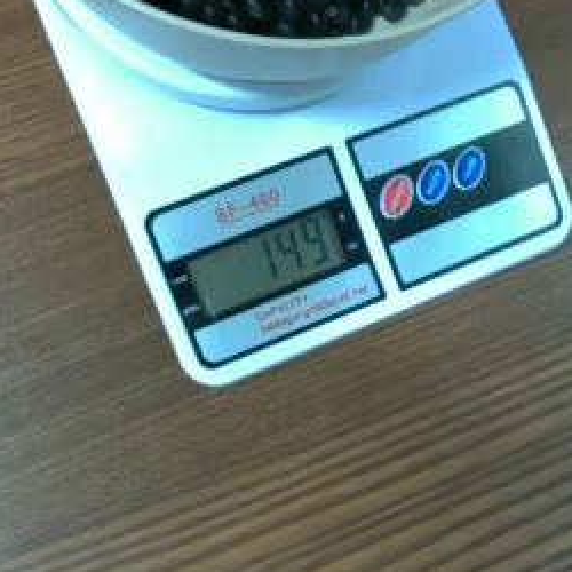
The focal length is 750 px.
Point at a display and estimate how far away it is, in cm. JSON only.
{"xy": [289, 255], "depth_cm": 25.2}
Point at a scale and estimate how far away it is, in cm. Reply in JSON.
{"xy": [323, 200], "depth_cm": 25.3}
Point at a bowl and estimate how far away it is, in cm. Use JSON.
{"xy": [273, 56], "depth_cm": 17.7}
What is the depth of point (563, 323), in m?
0.285
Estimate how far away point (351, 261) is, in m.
0.256
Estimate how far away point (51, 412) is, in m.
0.254
